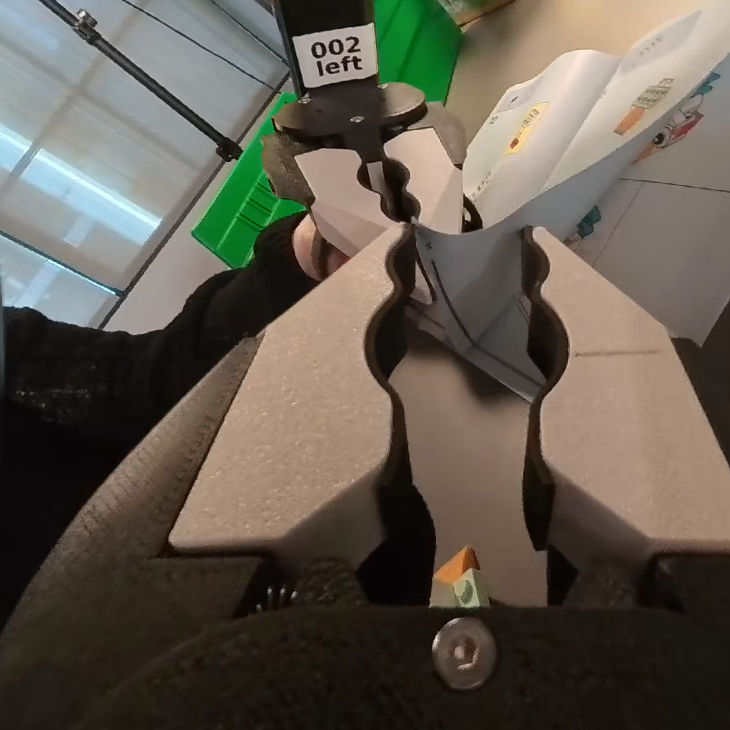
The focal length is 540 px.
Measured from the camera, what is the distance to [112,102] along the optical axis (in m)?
2.801

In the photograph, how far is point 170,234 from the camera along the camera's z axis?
3085mm

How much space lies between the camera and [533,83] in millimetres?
304

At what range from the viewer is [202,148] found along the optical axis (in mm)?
2943

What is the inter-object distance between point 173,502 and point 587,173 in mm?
147

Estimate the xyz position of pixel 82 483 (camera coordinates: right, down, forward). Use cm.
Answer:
(-17.5, 6.9, 41.4)

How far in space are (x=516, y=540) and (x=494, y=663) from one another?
0.403 feet

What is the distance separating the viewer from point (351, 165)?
217mm

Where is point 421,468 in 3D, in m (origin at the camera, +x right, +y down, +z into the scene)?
(0.026, 0.039, 0.228)

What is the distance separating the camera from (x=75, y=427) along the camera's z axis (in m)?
0.442

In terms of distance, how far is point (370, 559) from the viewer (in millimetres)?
211

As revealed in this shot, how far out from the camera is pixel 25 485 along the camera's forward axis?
1.291 feet

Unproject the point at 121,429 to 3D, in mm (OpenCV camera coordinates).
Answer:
(-165, 39, 442)

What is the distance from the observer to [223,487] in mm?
78
